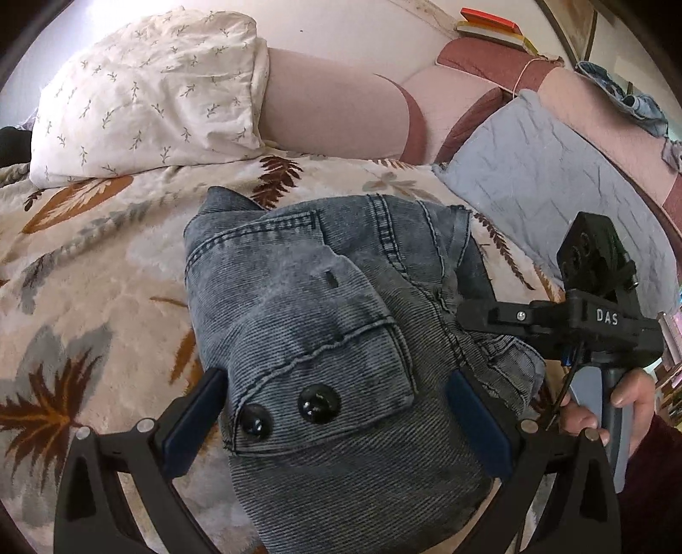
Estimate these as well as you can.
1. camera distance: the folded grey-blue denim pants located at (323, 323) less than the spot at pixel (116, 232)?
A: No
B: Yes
B
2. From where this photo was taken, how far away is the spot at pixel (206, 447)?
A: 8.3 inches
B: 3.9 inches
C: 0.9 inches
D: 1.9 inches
B
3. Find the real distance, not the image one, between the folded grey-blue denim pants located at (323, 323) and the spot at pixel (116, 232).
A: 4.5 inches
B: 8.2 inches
B
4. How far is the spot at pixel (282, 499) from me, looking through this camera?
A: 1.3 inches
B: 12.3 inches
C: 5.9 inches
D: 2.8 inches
D
